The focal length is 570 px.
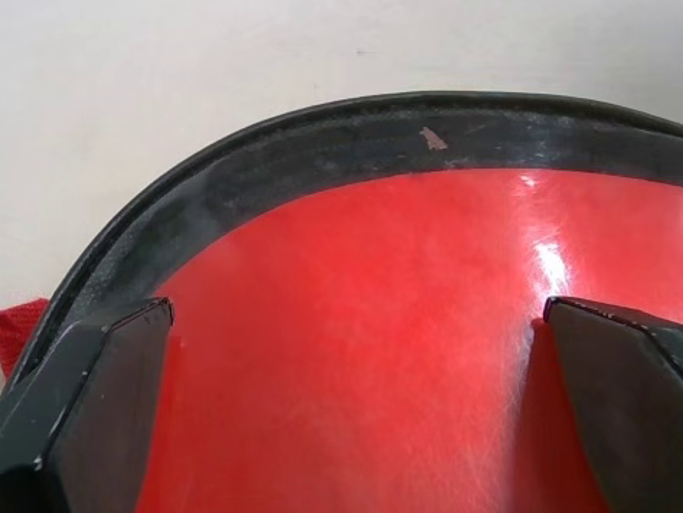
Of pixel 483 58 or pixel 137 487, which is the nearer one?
pixel 137 487

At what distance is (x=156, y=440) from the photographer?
0.099m

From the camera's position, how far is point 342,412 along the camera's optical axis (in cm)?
10.0

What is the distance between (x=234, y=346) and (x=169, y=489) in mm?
28

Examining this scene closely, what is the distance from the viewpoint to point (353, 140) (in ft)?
0.472

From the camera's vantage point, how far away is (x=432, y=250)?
4.85 inches

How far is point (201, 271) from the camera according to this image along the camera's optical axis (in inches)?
4.67

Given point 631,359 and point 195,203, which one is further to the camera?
point 195,203

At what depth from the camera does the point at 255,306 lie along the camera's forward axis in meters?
0.114

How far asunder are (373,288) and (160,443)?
0.050 metres

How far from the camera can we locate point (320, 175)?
0.450ft

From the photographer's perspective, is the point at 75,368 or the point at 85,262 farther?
the point at 85,262

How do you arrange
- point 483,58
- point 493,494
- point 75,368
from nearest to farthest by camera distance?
point 75,368, point 493,494, point 483,58

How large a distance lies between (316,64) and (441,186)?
0.292 ft

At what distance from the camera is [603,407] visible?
87mm

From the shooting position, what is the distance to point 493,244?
0.124 metres

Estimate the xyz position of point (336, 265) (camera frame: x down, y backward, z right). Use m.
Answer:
(0.002, -0.120, -0.001)

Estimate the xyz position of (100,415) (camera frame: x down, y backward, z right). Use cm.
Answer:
(1.9, -6.7, -2.9)

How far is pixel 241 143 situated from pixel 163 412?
7.0cm

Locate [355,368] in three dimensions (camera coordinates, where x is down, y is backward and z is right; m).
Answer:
(0.021, -0.105, 0.002)

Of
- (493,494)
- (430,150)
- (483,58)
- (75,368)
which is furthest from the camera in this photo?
(483,58)

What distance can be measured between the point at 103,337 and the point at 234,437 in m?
0.037
